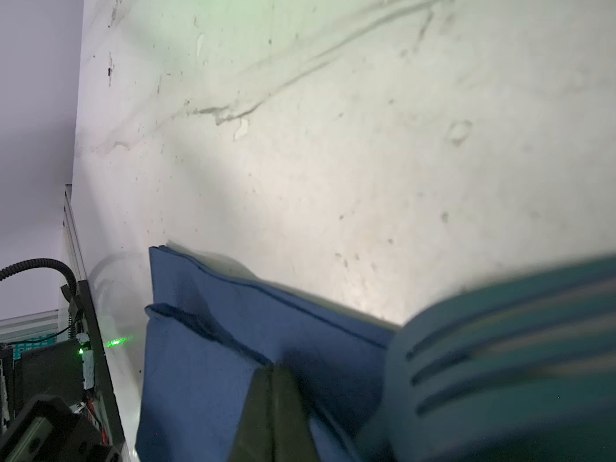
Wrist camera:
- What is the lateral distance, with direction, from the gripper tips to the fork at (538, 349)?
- 4.6 cm to the right
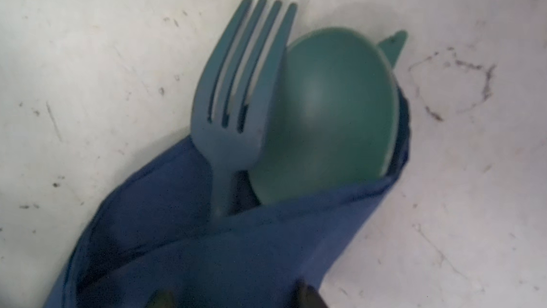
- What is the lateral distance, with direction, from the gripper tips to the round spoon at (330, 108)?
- 2.8 cm to the right
